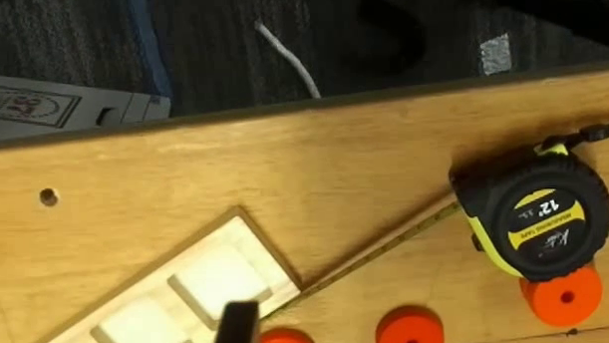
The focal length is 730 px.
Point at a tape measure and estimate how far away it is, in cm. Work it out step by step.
Position in the image: (532, 194)
Opposite edges: (474, 234), (608, 192)
Apparent size = √((608 − 474)² + (234 − 192)²) = 140 px
Actual size ≈ 6.3 cm
Depth = focal length × actual size ÷ apparent size = 730 × 6.3 ÷ 140 = 32.9 cm
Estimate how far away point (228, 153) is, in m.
0.355
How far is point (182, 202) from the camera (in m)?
0.364
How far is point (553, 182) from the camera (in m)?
0.333
